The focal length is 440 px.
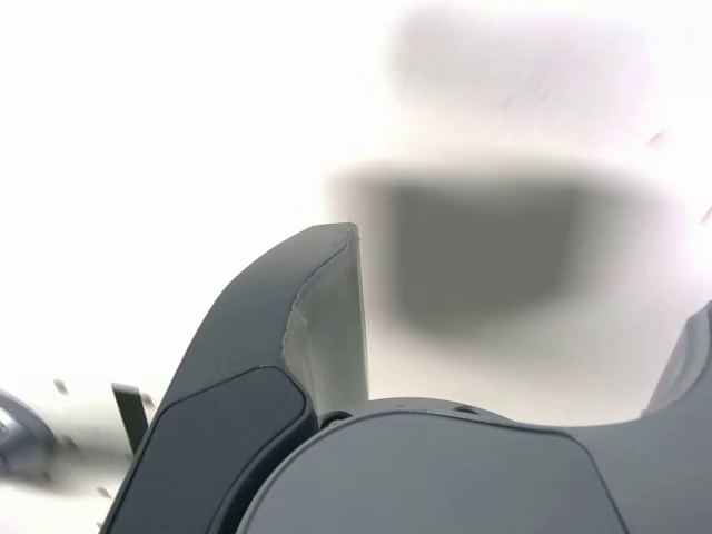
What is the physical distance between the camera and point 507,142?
0.180 metres

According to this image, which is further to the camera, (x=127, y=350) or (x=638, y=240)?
(x=127, y=350)

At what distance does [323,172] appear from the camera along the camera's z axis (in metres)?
0.197

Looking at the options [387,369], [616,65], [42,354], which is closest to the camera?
[616,65]

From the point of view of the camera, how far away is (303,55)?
172 millimetres

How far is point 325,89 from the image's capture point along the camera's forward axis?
178 millimetres

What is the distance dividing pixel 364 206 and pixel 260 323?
0.128 m

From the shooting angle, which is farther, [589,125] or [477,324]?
[477,324]

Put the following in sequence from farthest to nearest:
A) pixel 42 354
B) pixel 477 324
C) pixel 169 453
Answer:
1. pixel 42 354
2. pixel 477 324
3. pixel 169 453

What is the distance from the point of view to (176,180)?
0.208m

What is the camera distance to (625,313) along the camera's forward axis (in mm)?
217

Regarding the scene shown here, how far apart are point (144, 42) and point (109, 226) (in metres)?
0.096

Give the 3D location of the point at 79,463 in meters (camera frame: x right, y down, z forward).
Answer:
(-0.226, 0.162, 0.356)

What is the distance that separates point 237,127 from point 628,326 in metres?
0.215

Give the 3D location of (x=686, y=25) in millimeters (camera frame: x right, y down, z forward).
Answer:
(117, -85, 152)

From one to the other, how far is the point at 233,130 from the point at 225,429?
15.6cm

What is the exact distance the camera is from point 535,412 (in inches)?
10.30

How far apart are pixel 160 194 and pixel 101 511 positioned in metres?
0.346

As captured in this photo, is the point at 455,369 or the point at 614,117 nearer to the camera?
the point at 614,117

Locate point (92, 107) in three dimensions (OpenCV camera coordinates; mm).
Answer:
(-117, -72, 193)

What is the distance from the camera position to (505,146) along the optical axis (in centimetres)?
18.1

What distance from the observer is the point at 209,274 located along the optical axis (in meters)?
0.236

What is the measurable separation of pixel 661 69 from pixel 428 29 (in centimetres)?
8.7
